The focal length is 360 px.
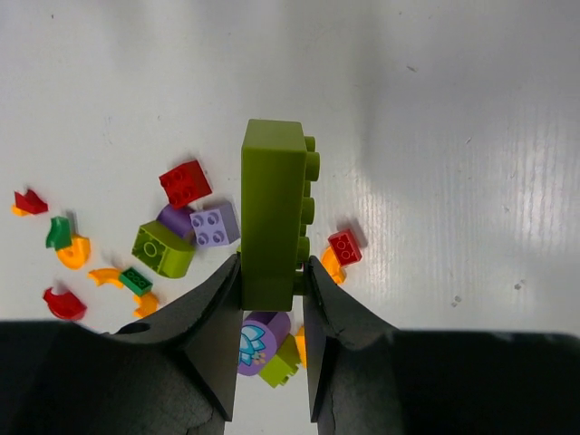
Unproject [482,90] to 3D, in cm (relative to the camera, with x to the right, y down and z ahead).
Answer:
(11.8, -7.9, 21.4)

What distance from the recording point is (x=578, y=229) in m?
0.215

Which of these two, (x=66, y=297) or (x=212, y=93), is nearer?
(x=212, y=93)

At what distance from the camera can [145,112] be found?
0.312 m

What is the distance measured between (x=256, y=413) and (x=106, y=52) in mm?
376

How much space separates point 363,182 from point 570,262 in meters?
0.140

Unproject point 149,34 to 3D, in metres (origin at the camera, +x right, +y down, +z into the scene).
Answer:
(-0.115, -0.152, 0.289)

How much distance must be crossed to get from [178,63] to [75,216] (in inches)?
8.40

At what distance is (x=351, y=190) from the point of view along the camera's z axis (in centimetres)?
26.2

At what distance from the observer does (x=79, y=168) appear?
36.3 centimetres

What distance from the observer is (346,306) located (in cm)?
9.1

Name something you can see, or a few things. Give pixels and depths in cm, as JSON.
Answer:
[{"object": "long lime brick", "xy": [273, 213], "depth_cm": 11.1}, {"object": "table", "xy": [453, 109], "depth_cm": 22.3}, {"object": "loose bricks", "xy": [186, 230], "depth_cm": 30.5}]

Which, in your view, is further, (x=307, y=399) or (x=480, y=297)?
(x=307, y=399)

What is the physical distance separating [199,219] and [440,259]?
0.621ft

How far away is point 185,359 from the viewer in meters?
0.062

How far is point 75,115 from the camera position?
344 millimetres

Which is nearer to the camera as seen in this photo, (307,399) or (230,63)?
(230,63)

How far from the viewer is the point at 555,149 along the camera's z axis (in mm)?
208
